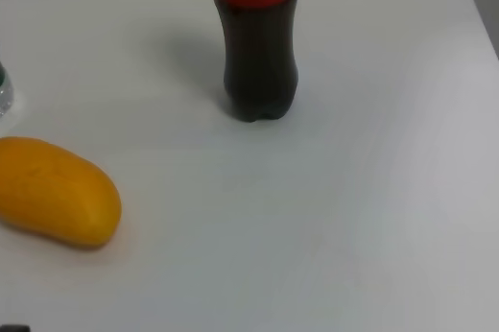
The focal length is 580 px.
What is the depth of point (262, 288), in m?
0.411
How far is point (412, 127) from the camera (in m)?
0.506
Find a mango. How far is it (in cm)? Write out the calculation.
Position in the image: (42, 189)
Endpoints: (34, 232), (62, 149)
Apparent size = √((62 - 34)² + (232 - 149)²) = 88 px
True size ≈ 6.3 cm
Distance from the camera = focal length · true size / apparent size = 580 · 6.3 / 88 = 41.5 cm
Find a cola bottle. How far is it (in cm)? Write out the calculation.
Position in the image: (257, 18)
Endpoints: (225, 56), (293, 56)
Apparent size = 293 - 225 = 68 px
True size ≈ 5.3 cm
Distance from the camera = focal length · true size / apparent size = 580 · 5.3 / 68 = 45.2 cm
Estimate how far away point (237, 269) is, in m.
0.421
